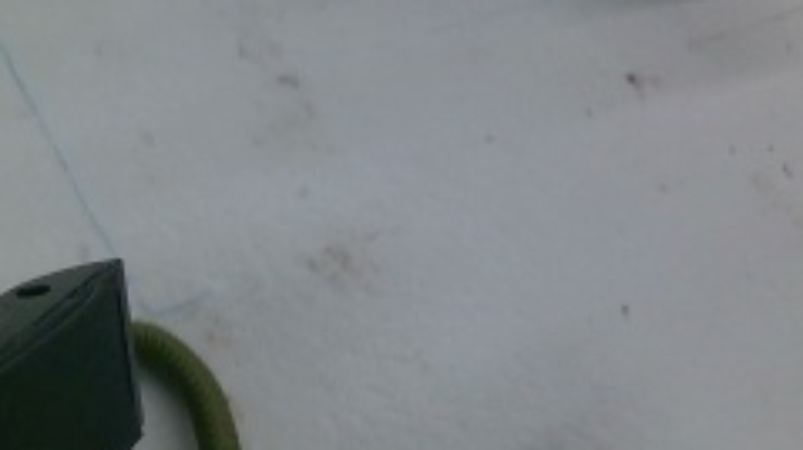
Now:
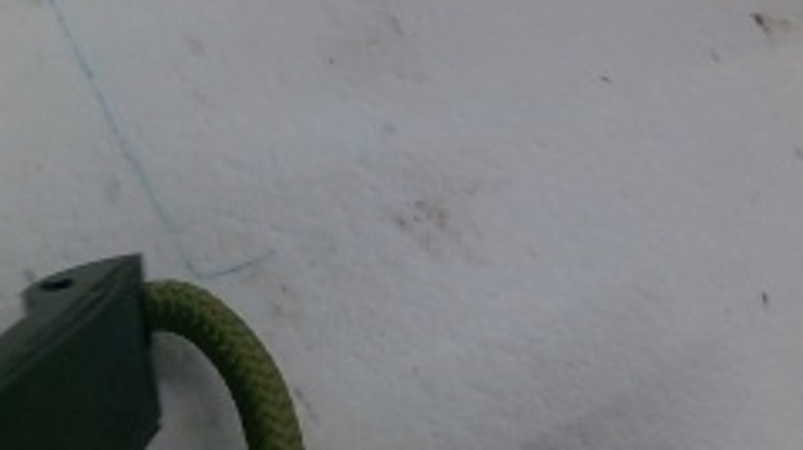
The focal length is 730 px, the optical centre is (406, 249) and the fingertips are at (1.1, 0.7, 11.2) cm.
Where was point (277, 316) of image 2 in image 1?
[211, 341]
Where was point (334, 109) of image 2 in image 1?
[258, 179]
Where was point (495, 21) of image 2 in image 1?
[395, 99]
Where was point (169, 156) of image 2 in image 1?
[127, 224]
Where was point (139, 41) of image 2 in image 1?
[104, 139]
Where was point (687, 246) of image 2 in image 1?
[557, 271]
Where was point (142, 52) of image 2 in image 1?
[106, 147]
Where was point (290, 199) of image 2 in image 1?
[223, 252]
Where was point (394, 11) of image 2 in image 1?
[309, 98]
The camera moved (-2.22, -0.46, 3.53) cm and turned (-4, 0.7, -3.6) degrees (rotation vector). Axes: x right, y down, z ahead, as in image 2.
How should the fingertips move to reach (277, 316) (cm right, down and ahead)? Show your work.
In image 1: (211, 341)
Lens distortion: small
With the camera's turn undone = (211, 341) rotated by (4, -0.7, 3.6) degrees = (199, 277)
Parallax in x = 199 - 277 = -78 px
Pixels from centre = 199 - 406 = -207 px
Depth = (focal length * move right - pixels from centre * move ahead) / parallax = (730 * (-2.22) - (-207) * 3.53) / (-78) = (-1620.6 - (-730.71)) / (-78) = -889.89 / (-78) = 11.4 cm
Right of the camera = (x - centre x) * depth / focal length = (277 - 406) * 11.4 / 730 = -2.0 cm
Down from the camera = (y - centre y) * depth / focal length = (316 - 249) * 11.4 / 730 = 1.0 cm
Offset = (right, down, depth) - fingertips = (-2.0, 1.0, 11.4) - (1.1, 0.7, 11.2) = (-3.1, 0.3, 0.2) cm
Between the fingers? maybe
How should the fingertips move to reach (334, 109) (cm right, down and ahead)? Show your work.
In image 1: (258, 179)
Lens distortion: small
With the camera's turn undone = (258, 179) rotated by (4, -0.7, 3.6) degrees = (254, 117)
Parallax in x = 254 - 334 = -80 px
Pixels from centre = 254 - 406 = -152 px
Depth = (focal length * move right - pixels from centre * move ahead) / parallax = (730 * (-2.22) - (-152) * 3.53) / (-80) = (-1620.6 - (-536.56)) / (-80) = -1084.04 / (-80) = 13.6 cm
Right of the camera = (x - centre x) * depth / focal length = (334 - 406) * 13.6 / 730 = -1.3 cm
Down from the camera = (y - centre y) * depth / focal length = (109 - 249) * 13.6 / 730 = -2.6 cm
Offset = (right, down, depth) - fingertips = (-1.3, -2.6, 13.6) - (1.1, 0.7, 11.2) = (-2.4, -3.3, 2.4) cm
Between the fingers? no
